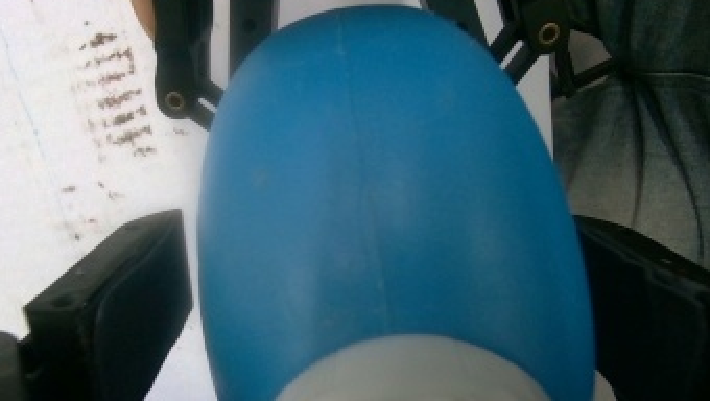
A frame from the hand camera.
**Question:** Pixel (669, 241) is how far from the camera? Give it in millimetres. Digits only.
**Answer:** 359

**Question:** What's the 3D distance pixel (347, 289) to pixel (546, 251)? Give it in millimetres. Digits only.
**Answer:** 31

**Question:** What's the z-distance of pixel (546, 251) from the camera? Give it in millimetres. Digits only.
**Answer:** 71

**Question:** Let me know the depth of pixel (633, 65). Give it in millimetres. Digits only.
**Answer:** 389

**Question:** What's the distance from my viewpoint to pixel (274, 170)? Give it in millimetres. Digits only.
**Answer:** 71

